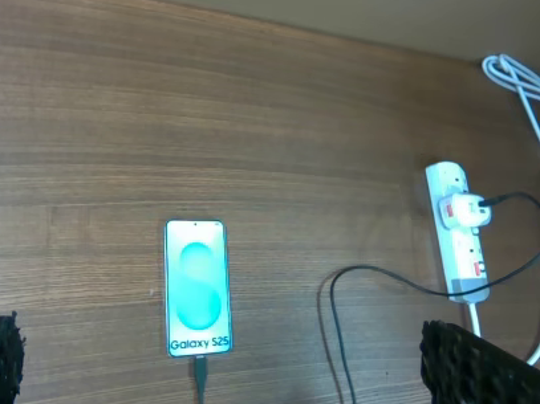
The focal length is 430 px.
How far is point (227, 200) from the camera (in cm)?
52.3
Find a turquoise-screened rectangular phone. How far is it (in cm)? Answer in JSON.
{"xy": [198, 317], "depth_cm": 46.2}
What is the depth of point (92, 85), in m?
0.50
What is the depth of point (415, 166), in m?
0.66
